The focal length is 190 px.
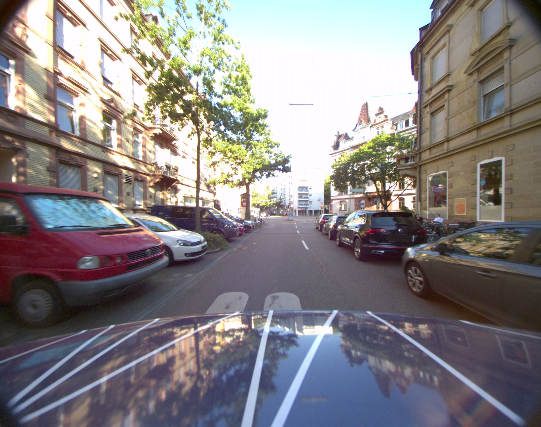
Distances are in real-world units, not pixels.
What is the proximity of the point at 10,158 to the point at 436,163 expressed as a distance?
68.2ft

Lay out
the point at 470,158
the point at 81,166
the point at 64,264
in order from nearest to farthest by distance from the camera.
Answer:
the point at 64,264, the point at 470,158, the point at 81,166

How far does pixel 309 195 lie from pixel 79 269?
255 ft

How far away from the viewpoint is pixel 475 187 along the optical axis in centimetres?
921

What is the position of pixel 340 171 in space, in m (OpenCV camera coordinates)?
(11.38, -7.28, 31.18)

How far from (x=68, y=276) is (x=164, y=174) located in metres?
17.3

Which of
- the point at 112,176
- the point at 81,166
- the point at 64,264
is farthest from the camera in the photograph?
the point at 112,176

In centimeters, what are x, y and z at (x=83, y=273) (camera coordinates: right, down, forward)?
(-251, 77, 254)

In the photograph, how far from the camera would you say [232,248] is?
30.4ft

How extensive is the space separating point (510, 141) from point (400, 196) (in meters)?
32.7

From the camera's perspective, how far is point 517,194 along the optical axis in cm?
758

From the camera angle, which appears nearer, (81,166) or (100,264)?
(100,264)

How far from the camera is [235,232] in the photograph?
10162 millimetres

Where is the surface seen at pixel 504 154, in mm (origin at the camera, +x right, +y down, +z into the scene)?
(9825, -2591, 8023)

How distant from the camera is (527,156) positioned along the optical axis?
7.24 meters

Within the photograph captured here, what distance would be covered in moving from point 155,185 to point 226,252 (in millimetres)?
11419

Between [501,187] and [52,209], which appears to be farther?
[501,187]

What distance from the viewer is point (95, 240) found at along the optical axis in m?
3.01

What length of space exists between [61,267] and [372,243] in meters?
6.29

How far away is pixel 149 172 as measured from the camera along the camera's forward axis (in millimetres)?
15284

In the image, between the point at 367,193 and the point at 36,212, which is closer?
the point at 36,212

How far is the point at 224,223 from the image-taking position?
10.1 metres

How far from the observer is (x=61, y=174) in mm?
9392
